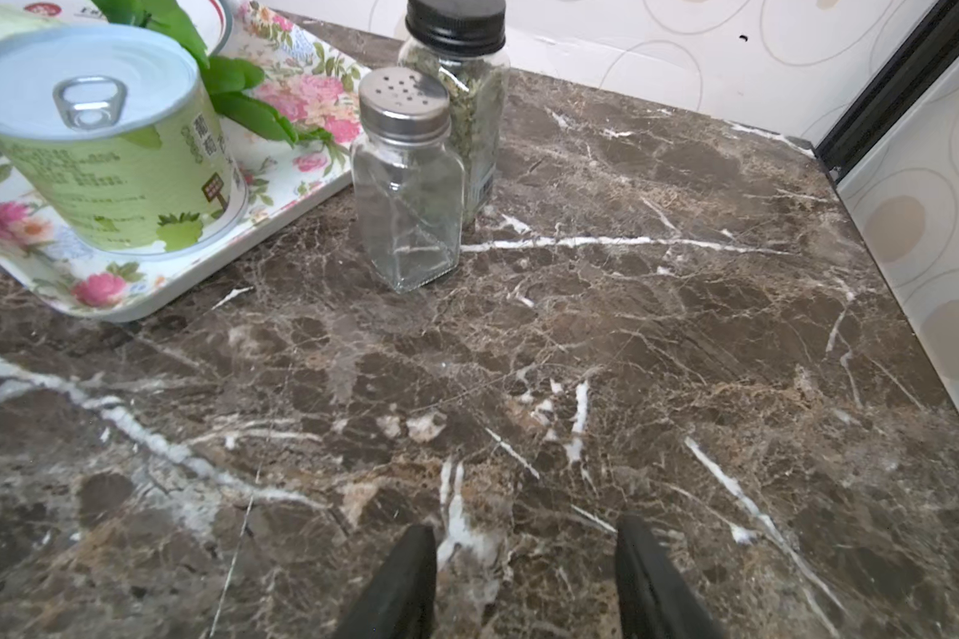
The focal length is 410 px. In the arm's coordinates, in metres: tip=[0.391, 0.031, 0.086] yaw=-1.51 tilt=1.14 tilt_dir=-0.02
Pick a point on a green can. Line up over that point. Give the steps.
Green can: at (88, 101)
Spot straight below the gripper: (483, 585)
Offset right in the image ≈ -0.168 m
Offset up in the image ≈ 0.138 m
Image right, in the arm's axes = (cos(yaw), sin(yaw)) = (cos(-1.51), sin(-1.51)) = (0.061, -0.998)
Image up, in the arm's axes = (-sin(yaw), cos(yaw)) = (0.998, 0.061)
Move = offset right × image right + offset up × image up = -0.168 × (0.061, -0.998) + 0.138 × (0.998, 0.061) = (0.127, 0.176) m
New position = tip + move = (0.391, 0.031) + (0.127, 0.176) = (0.518, 0.207) m
Distance to move = √(0.127² + 0.176²) = 0.217 m
Lined up before the move (within 0.02 m)? 0.217 ≥ 0.02, so no
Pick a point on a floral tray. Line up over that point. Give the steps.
Floral tray: at (88, 283)
Spot straight below the gripper: (483, 585)
Offset right in the image ≈ -0.181 m
Offset up in the image ≈ 0.102 m
Image right, in the arm's axes = (cos(yaw), sin(yaw)) = (cos(-1.51), sin(-1.51)) = (0.061, -0.998)
Image up, in the arm's axes = (-sin(yaw), cos(yaw)) = (0.998, 0.061)
Move = offset right × image right + offset up × image up = -0.181 × (0.061, -0.998) + 0.102 × (0.998, 0.061) = (0.091, 0.187) m
New position = tip + move = (0.391, 0.031) + (0.091, 0.187) = (0.482, 0.218) m
Distance to move = √(0.091² + 0.187²) = 0.208 m
Lined up before the move (within 0.02 m)? 0.208 ≥ 0.02, so no
